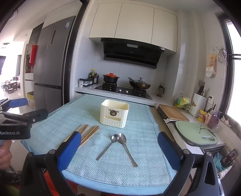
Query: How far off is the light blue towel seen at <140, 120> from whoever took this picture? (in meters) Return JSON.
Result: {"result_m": 0.673}
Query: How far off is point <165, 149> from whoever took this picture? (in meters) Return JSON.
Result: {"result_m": 0.089}
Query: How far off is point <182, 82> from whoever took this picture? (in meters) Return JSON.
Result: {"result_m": 0.964}
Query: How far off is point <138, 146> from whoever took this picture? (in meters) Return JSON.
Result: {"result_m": 0.415}
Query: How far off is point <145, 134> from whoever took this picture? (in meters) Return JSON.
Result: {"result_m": 0.523}
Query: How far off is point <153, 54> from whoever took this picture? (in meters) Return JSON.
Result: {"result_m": 1.178}
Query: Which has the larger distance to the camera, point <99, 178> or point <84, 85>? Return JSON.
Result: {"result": "point <84, 85>"}
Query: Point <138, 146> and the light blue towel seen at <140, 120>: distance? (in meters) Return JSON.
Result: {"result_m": 0.280}
